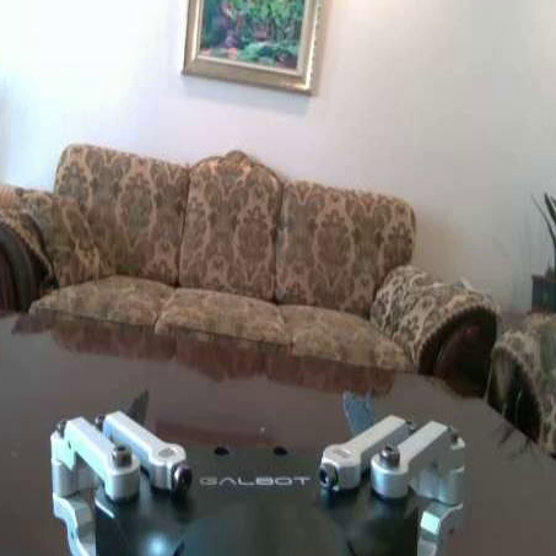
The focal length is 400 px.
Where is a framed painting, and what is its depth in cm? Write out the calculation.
Location: (254, 21)
Endpoints: (188, 20), (317, 31)
Span in pixels = √((317 - 188)² + (31 - 20)²) = 129 px
Physical span ≈ 78.4 cm
Distance from the camera = focal length · physical span / span in pixels = 400 · 78.4 / 129 = 243.1 cm
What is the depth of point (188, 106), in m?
2.511
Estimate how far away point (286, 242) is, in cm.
223.4
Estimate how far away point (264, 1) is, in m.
2.411
